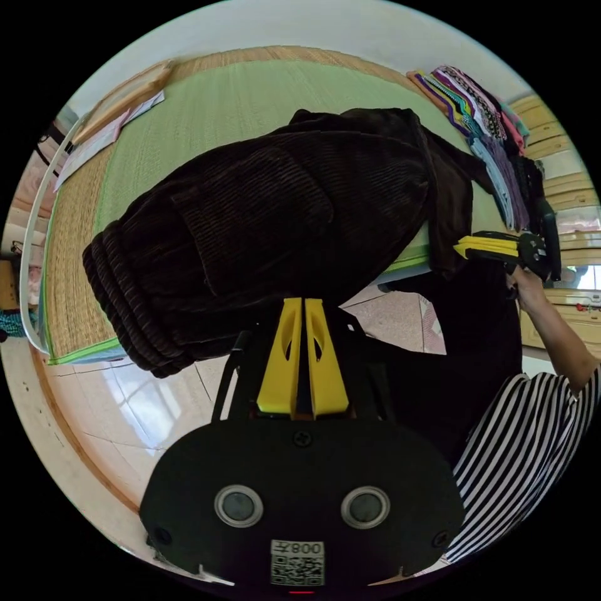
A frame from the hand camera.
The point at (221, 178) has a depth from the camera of 159 mm.
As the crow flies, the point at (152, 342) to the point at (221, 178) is 193 mm.
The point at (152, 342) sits 133 mm from the camera.
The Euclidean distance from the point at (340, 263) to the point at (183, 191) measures 208 mm.
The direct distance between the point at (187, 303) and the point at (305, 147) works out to 231 mm.
